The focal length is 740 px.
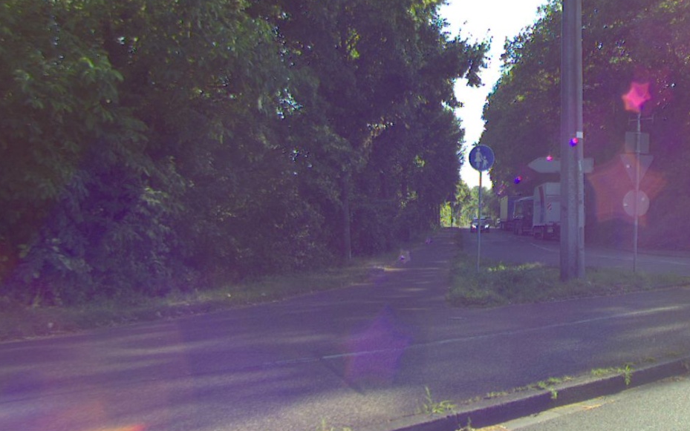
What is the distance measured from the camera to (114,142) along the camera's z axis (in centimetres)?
1231

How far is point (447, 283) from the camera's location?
14992 millimetres

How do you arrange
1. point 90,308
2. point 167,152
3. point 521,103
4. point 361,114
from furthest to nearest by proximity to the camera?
point 521,103, point 361,114, point 167,152, point 90,308

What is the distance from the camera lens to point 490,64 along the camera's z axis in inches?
794

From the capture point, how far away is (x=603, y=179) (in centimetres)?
3977

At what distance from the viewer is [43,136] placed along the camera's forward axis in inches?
387

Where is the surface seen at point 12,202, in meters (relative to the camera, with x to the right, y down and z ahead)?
(-4.26, -0.16, 10.32)

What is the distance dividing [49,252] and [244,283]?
4.48 m

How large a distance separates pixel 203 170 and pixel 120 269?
2584 millimetres

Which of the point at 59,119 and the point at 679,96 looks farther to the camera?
the point at 679,96

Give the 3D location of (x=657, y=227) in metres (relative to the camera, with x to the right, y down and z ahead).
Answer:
(14.16, 0.51, 31.80)

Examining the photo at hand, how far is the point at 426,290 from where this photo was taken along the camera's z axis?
13.6 metres

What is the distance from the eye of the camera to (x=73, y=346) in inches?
302

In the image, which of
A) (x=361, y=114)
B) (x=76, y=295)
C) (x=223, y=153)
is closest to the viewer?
(x=76, y=295)

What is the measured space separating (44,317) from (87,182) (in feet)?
10.7

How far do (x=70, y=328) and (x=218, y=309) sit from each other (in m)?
2.14

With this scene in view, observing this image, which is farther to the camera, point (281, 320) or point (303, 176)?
point (303, 176)

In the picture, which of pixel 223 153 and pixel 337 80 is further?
pixel 337 80

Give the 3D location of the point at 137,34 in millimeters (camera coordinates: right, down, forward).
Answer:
(-2988, -2571, 11396)

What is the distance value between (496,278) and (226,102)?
20.4 ft

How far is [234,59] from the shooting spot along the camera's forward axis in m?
10.7

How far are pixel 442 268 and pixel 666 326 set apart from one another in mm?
10670

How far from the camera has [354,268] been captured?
17321 mm
